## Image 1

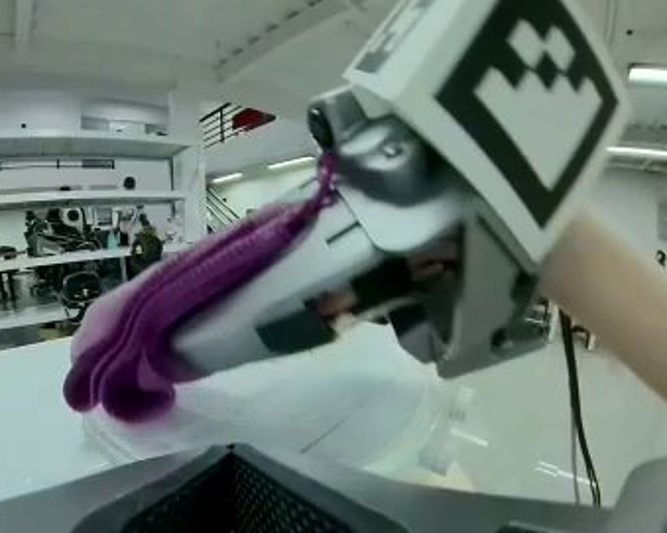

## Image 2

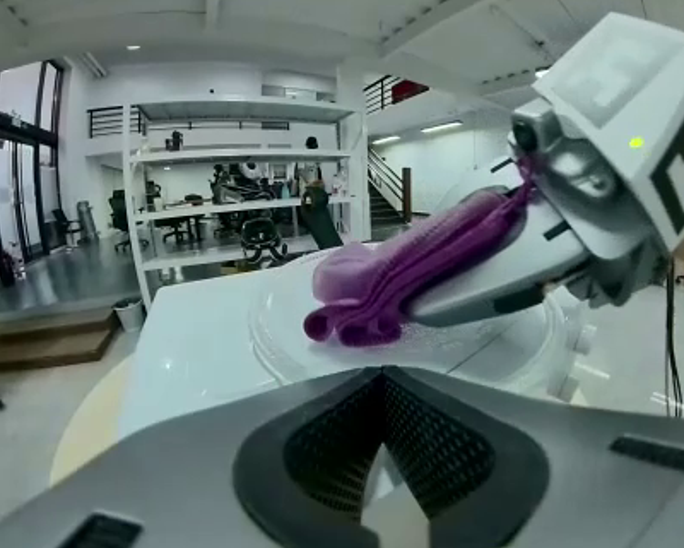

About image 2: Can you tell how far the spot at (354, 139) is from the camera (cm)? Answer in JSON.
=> {"result_cm": 238.2}
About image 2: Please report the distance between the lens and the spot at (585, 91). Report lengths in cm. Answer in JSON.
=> {"result_cm": 6.9}
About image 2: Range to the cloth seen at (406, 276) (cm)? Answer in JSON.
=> {"result_cm": 13.6}
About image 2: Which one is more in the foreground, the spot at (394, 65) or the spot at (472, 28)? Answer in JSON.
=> {"result": "spot at (472, 28)"}
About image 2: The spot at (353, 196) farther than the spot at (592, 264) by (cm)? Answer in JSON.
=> {"result_cm": 252.8}
